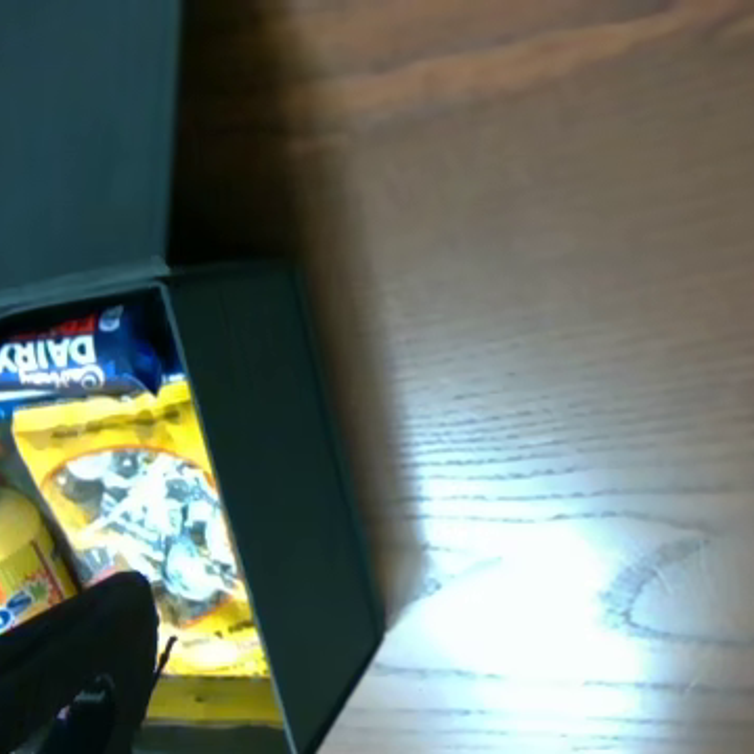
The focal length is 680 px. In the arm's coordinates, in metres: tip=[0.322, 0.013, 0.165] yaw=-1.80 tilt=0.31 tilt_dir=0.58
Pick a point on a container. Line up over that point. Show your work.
Container: at (319, 482)
Going straight down, the gripper lands at: (583, 368)
Offset right in the image ≈ -0.105 m
Offset up in the image ≈ -0.049 m
Image right, in the arm's axes = (cos(yaw), sin(yaw)) = (cos(-1.80), sin(-1.80)) = (-0.227, -0.974)
Image up, in the arm's axes = (-sin(yaw), cos(yaw)) = (0.974, -0.227)
Move = offset right · image right + offset up · image up = -0.105 · (-0.227, -0.974) + (-0.049) · (0.974, -0.227) = (-0.024, 0.113) m
New position = tip + move = (0.322, 0.013) + (-0.024, 0.113) = (0.298, 0.126) m
Length of the move = √((-0.024)² + 0.113²) = 0.116 m
Lined up before moving (within 0.02 m)? 0.116 ≥ 0.02, so no
